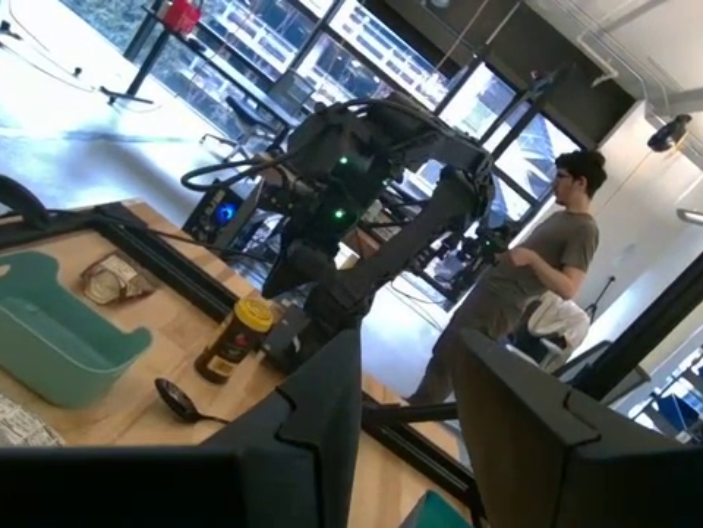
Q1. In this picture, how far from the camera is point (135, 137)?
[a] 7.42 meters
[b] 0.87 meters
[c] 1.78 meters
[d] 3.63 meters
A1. [d]

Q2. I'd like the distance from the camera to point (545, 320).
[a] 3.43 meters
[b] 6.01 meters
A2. [a]

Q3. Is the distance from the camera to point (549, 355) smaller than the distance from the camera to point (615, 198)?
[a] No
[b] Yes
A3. [b]

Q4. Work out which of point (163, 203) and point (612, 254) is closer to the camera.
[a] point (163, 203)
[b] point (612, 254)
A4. [a]

